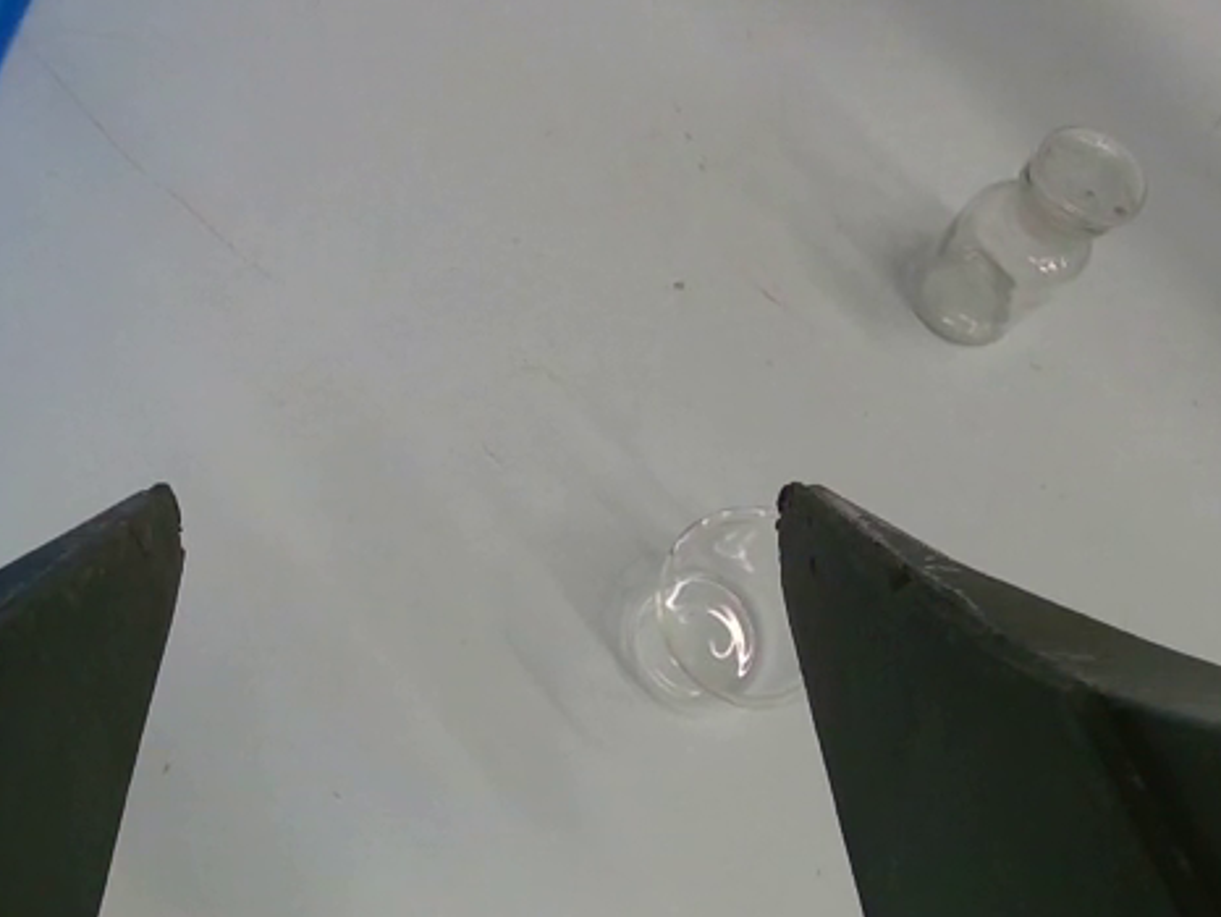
Is the vial at (1023,234) narrow enough relative to a 1 inch gripper opening? Answer in JSON.
Answer: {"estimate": false}
Does the vial at (1023,234) have to shift right or left so it's in the horizontal middle of the photo? Answer in JSON.
Answer: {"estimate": "left"}
